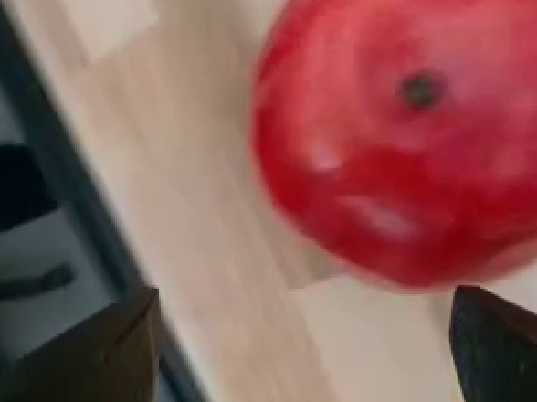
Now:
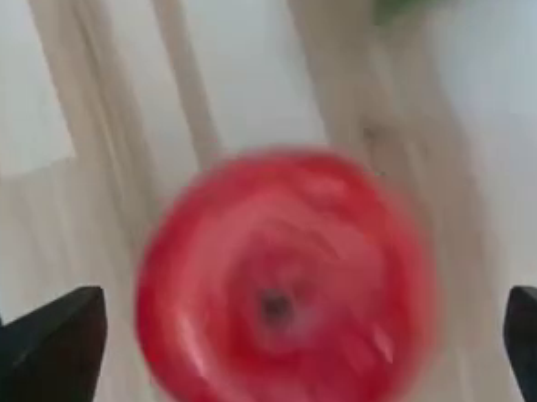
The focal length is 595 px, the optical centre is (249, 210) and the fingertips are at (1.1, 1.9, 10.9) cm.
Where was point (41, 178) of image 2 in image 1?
[128, 51]
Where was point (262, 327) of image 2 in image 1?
[403, 118]
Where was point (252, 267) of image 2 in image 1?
[386, 54]
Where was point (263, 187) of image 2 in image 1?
out of view
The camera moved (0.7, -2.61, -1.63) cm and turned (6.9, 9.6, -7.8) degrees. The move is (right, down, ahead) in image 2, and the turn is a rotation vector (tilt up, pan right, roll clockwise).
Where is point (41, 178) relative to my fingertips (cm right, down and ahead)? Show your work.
Match in image 1: (128, 51)
Lens distortion: small
Corrected for the turn = (128, 51) rotated by (-6.9, -9.6, 7.8) degrees = (43, 98)
Shift in y = 98 - 178 = -80 px
Pixels from centre = 98 - 210 = -112 px
Depth = (focal length * move down - pixels from centre * move ahead) / shift = (595 * (-2.61) - (-112) * (-1.63)) / (-80) = (-1552.95 - 182.56) / (-80) = -1735.51 / (-80) = 21.7 cm
Right of the camera = (x - centre x) * depth / focal length = (41 - 249) * 21.7 / 595 = -7.6 cm
Down from the camera = (y - centre y) * depth / focal length = (178 - 210) * 21.7 / 595 = -1.2 cm
Offset = (right, down, depth) - fingertips = (-7.6, -1.2, 21.7) - (1.1, 1.9, 10.9) = (-8.7, -3.1, 10.8) cm
Would the fingertips close on that exact spot? no
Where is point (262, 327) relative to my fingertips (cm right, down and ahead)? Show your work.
Match in image 1: (403, 118)
Lens distortion: small
Corrected for the turn = (403, 118) rotated by (-6.9, -9.6, 7.8) degrees = (305, 206)
Shift in y = 206 - 327 = -121 px
Pixels from centre = 206 - 210 = -4 px
Depth = (focal length * move down - pixels from centre * move ahead) / shift = (595 * (-2.61) - (-4) * (-1.63)) / (-121) = (-1552.95 - 6.52) / (-121) = -1559.47 / (-121) = 12.9 cm
Right of the camera = (x - centre x) * depth / focal length = (262 - 249) * 12.9 / 595 = 0.3 cm
Down from the camera = (y - centre y) * depth / focal length = (327 - 210) * 12.9 / 595 = 2.5 cm
Offset = (right, down, depth) - fingertips = (0.3, 2.5, 12.9) - (1.1, 1.9, 10.9) = (-0.8, 0.6, 2.0) cm
Would the fingertips close on that exact spot? no
